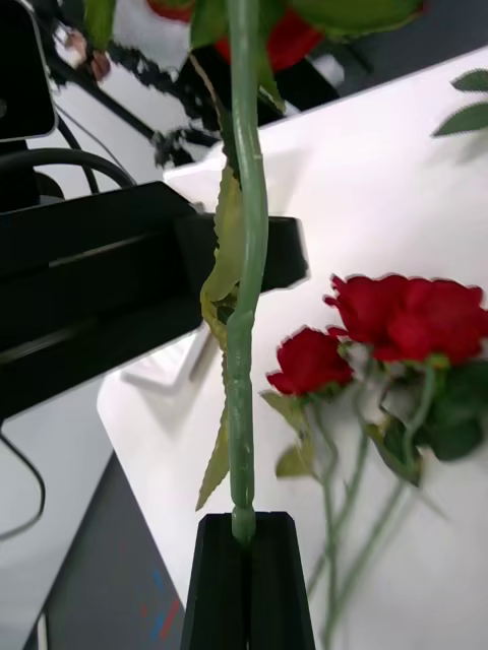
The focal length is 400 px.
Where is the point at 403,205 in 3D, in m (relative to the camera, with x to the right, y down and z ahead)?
(0.180, -0.133, 0.436)

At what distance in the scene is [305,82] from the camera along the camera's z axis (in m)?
1.474

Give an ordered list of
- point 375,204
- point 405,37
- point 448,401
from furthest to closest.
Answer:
point 405,37, point 375,204, point 448,401

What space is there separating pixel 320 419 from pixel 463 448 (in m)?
0.150

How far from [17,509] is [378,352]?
2776 mm

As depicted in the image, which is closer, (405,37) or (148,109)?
(405,37)

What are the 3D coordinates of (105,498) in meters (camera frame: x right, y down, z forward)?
(-0.857, 1.103, 2.547)

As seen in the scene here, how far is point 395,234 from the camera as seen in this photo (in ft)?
1.409

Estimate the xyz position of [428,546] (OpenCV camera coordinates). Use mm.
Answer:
(142, 165, 296)

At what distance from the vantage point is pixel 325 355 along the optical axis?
38.5cm

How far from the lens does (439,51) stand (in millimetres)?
1521

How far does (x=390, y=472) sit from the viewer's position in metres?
0.340

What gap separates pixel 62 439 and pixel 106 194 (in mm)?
2623

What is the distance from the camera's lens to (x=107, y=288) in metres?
0.149

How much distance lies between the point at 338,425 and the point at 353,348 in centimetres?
8.1

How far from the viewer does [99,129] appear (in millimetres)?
2073

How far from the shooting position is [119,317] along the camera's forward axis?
155mm

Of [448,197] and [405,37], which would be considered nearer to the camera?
[448,197]

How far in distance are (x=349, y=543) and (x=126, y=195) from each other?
33.8cm

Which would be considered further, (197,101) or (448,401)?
(197,101)

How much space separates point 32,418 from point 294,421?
2.301 m

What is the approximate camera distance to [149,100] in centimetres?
213.7

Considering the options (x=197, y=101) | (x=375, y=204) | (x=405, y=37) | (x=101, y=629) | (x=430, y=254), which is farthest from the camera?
(x=101, y=629)
